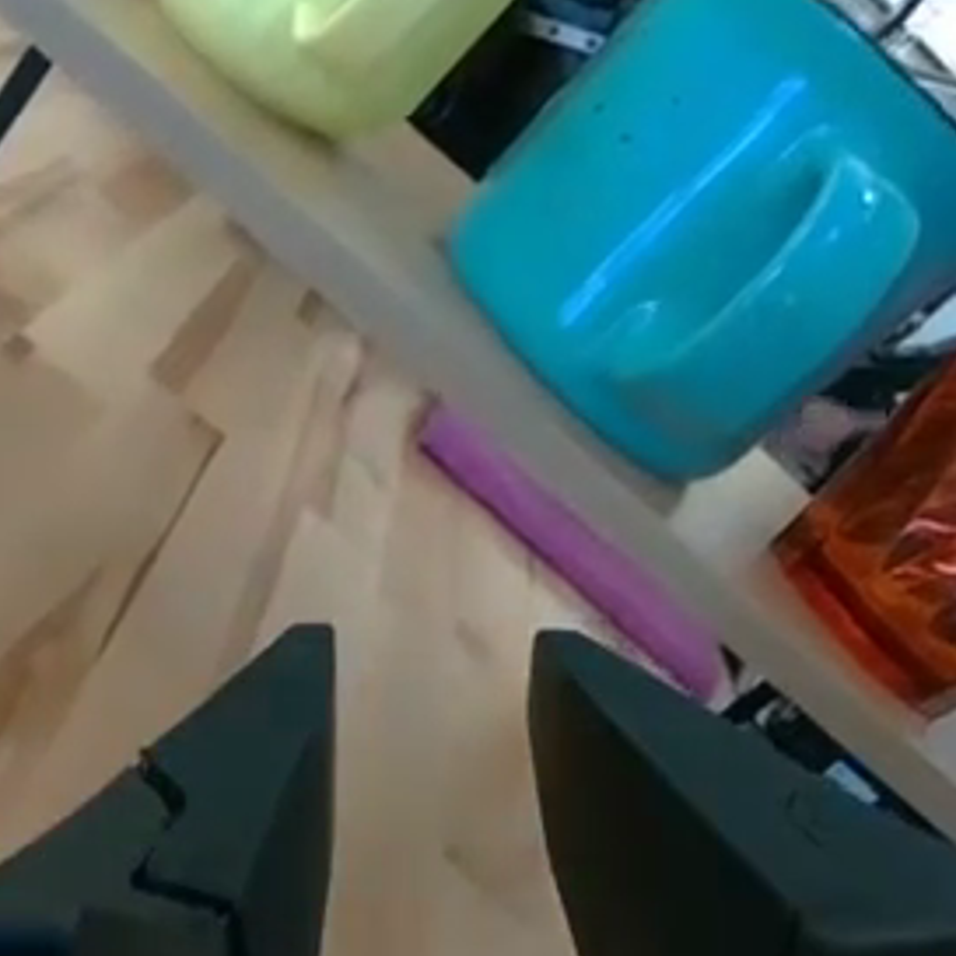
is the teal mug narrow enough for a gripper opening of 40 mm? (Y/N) N
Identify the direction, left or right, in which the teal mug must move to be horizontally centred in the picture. Left
